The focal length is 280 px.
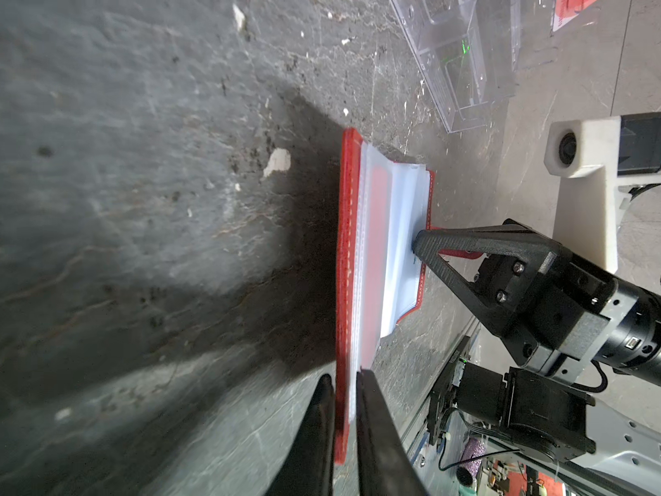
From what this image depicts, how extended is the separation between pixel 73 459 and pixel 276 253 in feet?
0.214

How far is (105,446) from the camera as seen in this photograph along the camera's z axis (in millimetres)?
70

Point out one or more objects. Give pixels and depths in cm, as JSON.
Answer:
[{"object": "red cover", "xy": [344, 258], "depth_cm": 8.5}]

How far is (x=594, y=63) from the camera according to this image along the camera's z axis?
1.660 feet

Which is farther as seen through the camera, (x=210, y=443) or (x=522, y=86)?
(x=522, y=86)

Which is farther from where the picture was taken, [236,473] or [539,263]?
[539,263]

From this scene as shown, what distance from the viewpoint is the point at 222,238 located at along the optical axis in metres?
0.084

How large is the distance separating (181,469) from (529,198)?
2.361 feet

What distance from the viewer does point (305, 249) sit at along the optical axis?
11.3 centimetres

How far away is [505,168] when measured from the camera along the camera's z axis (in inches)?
24.00

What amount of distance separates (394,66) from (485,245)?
11.5 cm

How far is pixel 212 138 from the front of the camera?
0.077m

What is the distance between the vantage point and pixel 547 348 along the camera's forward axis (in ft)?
0.504

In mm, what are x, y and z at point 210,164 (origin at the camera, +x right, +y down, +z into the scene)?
(-33, -22, 78)

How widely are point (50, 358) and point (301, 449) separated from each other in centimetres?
5.4

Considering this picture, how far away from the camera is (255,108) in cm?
8.6

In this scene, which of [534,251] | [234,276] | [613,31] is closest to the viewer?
[234,276]

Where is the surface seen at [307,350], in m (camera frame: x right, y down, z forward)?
(-0.010, 0.042, 0.125)
